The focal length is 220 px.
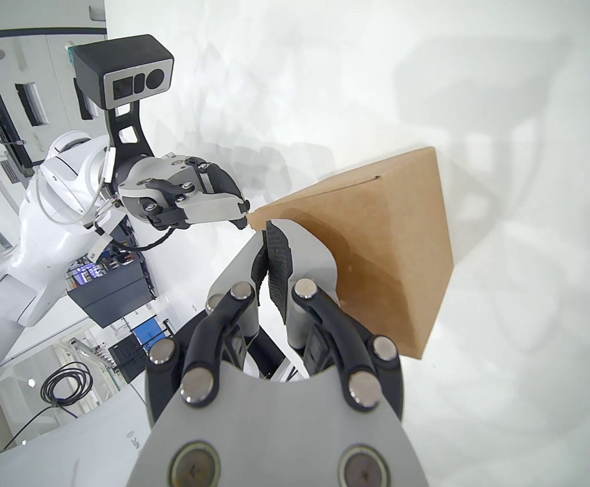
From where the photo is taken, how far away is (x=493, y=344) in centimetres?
14.0

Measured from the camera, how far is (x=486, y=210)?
116mm

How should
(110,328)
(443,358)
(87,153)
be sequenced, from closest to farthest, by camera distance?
(443,358), (87,153), (110,328)

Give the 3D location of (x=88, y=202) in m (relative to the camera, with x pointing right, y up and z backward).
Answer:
(-0.223, 0.035, -0.248)

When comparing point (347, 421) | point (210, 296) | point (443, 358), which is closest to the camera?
point (347, 421)

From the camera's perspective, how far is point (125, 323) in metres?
5.258

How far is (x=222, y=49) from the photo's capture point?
0.669 ft

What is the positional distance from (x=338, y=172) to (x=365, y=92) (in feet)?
0.185

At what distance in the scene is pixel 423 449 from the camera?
231mm

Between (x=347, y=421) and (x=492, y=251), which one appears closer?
(x=347, y=421)

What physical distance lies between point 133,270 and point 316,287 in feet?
18.676

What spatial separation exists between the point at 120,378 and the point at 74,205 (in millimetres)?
6315

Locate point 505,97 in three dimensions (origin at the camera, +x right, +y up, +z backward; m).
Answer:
(0.106, 0.064, -0.093)

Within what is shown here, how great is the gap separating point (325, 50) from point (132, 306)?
21.146ft

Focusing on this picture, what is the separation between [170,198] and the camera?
18.0 cm

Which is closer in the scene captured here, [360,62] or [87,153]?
[360,62]

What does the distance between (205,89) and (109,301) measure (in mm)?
6019

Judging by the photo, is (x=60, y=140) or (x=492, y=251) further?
(x=60, y=140)

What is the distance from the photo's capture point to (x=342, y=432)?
5.0 cm

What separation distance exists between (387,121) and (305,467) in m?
0.163

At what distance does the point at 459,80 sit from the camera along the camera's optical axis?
0.338 ft

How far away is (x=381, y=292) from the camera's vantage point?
0.310 ft

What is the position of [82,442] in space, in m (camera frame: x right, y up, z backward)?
(-0.316, -0.332, -0.311)
